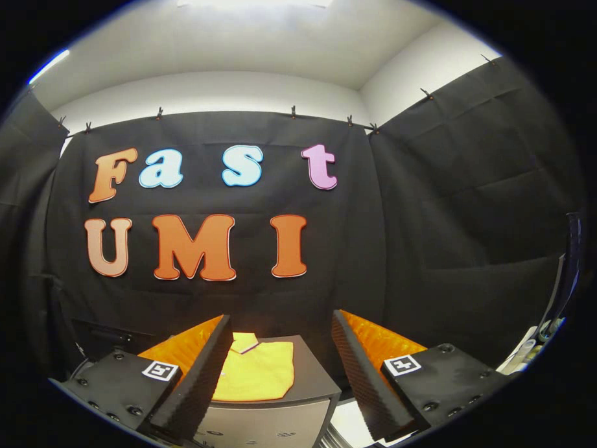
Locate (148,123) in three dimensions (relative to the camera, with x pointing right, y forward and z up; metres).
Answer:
(-0.859, 0.834, 0.685)

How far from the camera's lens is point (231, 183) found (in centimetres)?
90.3

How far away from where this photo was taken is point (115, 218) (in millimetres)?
686

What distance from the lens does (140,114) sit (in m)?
0.926

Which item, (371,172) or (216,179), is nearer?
(216,179)

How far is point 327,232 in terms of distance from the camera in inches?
39.12

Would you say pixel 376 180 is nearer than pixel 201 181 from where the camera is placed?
No

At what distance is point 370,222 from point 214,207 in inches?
30.57

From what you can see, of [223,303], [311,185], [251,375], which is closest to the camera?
[251,375]

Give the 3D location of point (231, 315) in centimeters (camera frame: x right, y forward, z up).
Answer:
(-28.2, 79.0, -45.6)

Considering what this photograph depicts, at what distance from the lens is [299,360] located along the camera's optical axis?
1.323ft

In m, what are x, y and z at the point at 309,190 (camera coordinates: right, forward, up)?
(0.055, 1.014, 0.189)

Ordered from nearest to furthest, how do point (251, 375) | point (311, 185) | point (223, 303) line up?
point (251, 375), point (223, 303), point (311, 185)

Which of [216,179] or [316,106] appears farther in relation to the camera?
[316,106]

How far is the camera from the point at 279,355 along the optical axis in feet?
1.369

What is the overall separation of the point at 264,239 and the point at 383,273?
2.181 feet

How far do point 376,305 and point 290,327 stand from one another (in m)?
0.488

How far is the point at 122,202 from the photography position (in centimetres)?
71.5

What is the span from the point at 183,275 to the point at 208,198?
0.402 meters

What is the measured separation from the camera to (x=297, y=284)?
90.5 cm

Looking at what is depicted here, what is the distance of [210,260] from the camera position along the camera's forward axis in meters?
0.799

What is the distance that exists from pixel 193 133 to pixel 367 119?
149.9 centimetres

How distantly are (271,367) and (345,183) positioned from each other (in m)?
1.004
